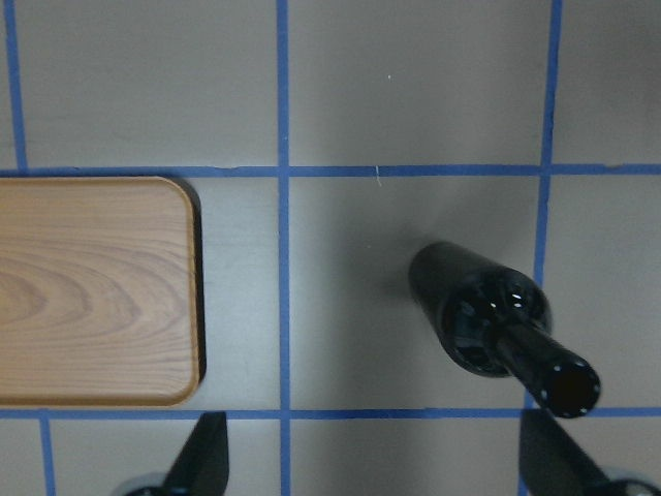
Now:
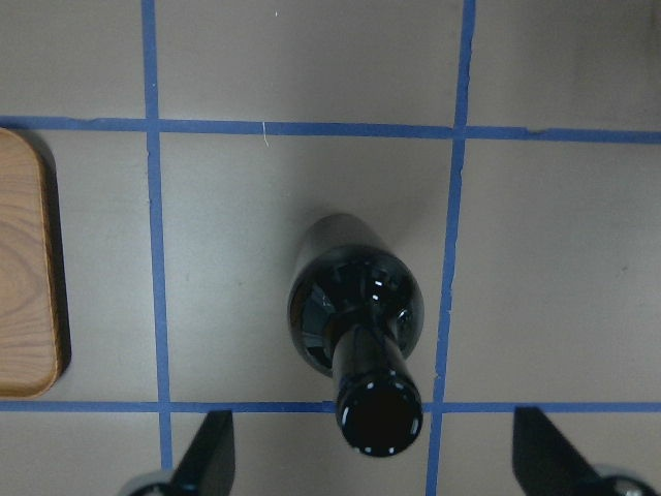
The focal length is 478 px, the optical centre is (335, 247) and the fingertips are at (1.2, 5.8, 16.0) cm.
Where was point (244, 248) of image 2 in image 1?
[358, 273]
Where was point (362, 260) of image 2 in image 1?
[496, 279]
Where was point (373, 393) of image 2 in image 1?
[561, 373]
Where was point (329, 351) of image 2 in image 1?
[489, 350]
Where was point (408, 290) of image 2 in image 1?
[540, 300]
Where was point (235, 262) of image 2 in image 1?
[350, 286]
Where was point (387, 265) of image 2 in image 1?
[519, 280]
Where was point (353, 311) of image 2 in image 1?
[502, 319]
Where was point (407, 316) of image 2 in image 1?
[545, 321]
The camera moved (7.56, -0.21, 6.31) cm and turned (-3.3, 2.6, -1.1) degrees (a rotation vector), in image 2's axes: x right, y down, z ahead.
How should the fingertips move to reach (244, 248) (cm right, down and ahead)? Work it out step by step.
Match in image 1: (358, 273)
Lens distortion: small
With the camera's turn undone = (358, 273) rotated by (3.3, -2.6, 1.1) degrees = (336, 246)
Parallax in x = 336 − 244 = 92 px
Pixels from centre = 336 − 335 = 1 px
Depth = (focal length × move right − pixels from centre × move ahead) / parallax = (478 × 7.56 − 1 × 6.31) / 92 = (3613.68 − 6.31) / 92 = 3607.37 / 92 = 39.2 cm
Right of the camera = (x − centre x) × depth / focal length = (244 − 335) × 39.2 / 478 = -7.5 cm
Down from the camera = (y − centre y) × depth / focal length = (248 − 247) × 39.2 / 478 = 0.1 cm
From the fingertips = (right, down, depth) − fingertips = (-7.5, 0.1, 39.2) − (1.2, 5.8, 16.0) = (-8.7, -5.7, 23.2) cm
Between the fingers? no
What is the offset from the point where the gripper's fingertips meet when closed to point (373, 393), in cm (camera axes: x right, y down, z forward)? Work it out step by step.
Match in image 1: (561, 373)
Lens distortion: small
With the camera's turn undone = (561, 373) rotated by (3.3, -2.6, 1.1) degrees = (530, 346)
Parallax in x = 530 − 373 = 157 px
Pixels from centre = 530 − 335 = 195 px
Depth = (focal length × move right − pixels from centre × move ahead) / parallax = (478 × 7.56 − 195 × 6.31) / 157 = (3613.68 − 1230.45) / 157 = 2383.23 / 157 = 15.2 cm
Right of the camera = (x − centre x) × depth / focal length = (373 − 335) × 15.2 / 478 = 1.2 cm
Down from the camera = (y − centre y) × depth / focal length = (393 − 247) × 15.2 / 478 = 4.6 cm
From the fingertips = (right, down, depth) − fingertips = (1.2, 4.6, 15.2) − (1.2, 5.8, 16.0) = (0.0, -1.2, -0.8) cm
Between the fingers? maybe
